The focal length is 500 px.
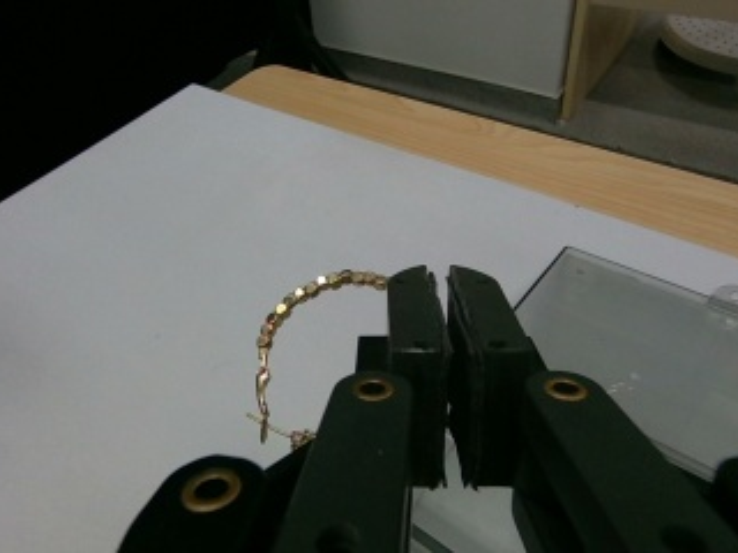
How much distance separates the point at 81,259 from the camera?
0.365 meters

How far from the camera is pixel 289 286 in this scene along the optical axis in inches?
12.51

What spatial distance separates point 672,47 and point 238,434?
5.772ft

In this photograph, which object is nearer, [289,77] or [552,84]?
[289,77]

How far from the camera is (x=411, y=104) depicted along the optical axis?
1.565ft

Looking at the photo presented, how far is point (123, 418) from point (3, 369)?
0.095 metres

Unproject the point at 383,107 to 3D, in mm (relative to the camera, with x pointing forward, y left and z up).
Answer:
(482, -15, 163)

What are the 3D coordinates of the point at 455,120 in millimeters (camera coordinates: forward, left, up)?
(450, -79, 141)

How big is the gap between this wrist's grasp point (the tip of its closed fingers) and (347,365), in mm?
169

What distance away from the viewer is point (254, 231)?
0.358 m

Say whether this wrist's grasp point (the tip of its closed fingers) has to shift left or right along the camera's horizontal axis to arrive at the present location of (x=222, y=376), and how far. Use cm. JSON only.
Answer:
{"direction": "left", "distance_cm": 9.5}

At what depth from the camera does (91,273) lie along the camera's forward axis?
1.162 ft

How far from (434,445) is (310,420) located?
0.187 m

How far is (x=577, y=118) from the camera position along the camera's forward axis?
4.633 feet

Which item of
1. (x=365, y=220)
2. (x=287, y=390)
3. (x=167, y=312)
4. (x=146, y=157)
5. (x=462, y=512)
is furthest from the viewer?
(x=146, y=157)

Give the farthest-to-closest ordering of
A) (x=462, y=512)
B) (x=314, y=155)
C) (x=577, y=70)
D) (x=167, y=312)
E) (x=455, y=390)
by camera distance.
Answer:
(x=577, y=70) > (x=314, y=155) > (x=167, y=312) > (x=462, y=512) > (x=455, y=390)

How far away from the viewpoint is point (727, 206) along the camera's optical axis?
0.336 metres

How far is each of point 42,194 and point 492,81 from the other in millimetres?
1318

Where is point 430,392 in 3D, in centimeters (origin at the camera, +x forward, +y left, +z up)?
(7.8, -1.0, -1.8)

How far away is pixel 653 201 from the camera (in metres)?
0.349

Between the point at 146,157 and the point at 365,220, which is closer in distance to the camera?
the point at 365,220

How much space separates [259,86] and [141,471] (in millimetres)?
416

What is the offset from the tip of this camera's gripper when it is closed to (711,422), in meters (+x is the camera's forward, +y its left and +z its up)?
(0.106, -0.141, -0.060)

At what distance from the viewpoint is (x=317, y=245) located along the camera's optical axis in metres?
0.339

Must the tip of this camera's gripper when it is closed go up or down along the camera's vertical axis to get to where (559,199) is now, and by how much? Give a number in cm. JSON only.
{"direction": "up", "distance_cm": 5.9}

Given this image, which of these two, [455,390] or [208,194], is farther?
[208,194]

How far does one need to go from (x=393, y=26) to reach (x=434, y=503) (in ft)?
5.156
